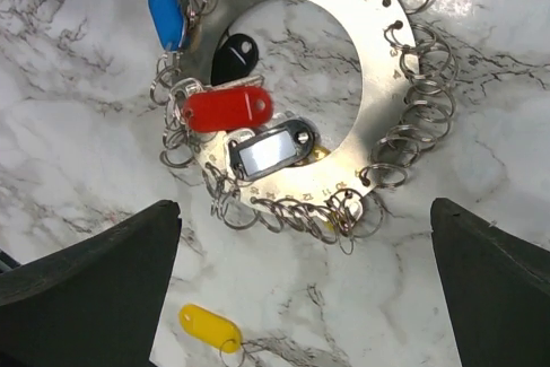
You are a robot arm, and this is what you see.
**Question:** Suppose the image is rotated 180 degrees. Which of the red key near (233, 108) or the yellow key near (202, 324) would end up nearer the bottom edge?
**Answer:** The red key.

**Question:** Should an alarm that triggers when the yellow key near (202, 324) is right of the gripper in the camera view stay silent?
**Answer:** Yes.

